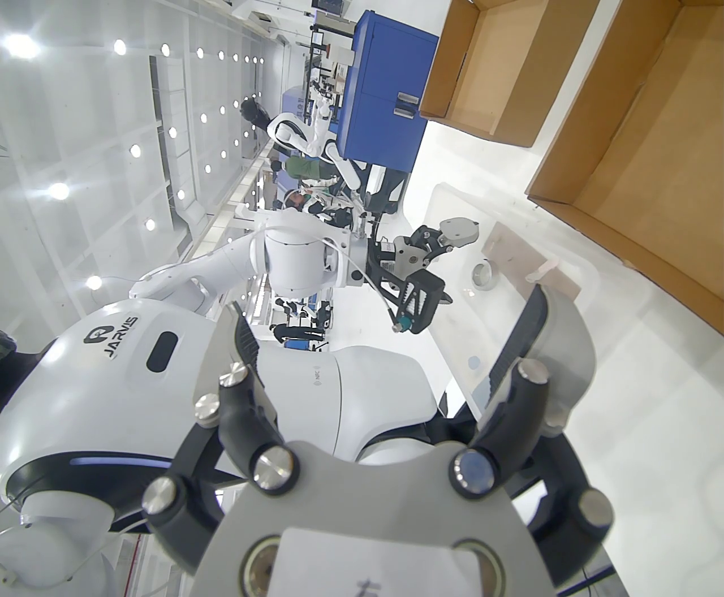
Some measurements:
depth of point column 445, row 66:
549 mm.
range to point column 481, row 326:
439 mm.
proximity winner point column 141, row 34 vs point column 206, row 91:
Point column 141, row 34.
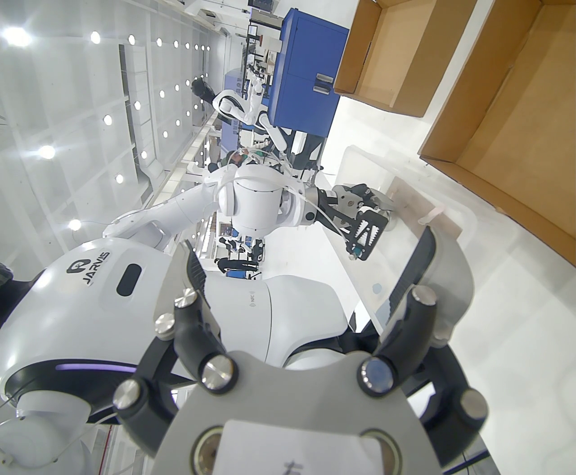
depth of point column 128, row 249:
388 mm.
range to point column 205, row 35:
5558 mm.
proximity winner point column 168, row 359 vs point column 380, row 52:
Point column 168, row 359.
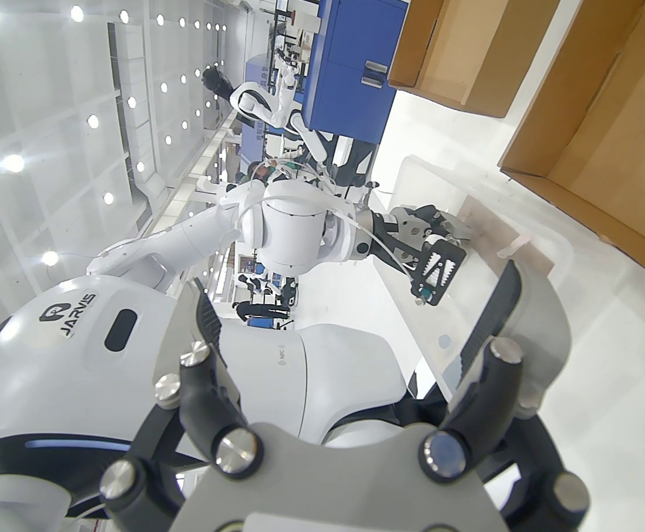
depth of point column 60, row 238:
3745 mm.
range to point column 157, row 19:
4501 mm.
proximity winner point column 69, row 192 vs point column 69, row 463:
Point column 69, row 463.
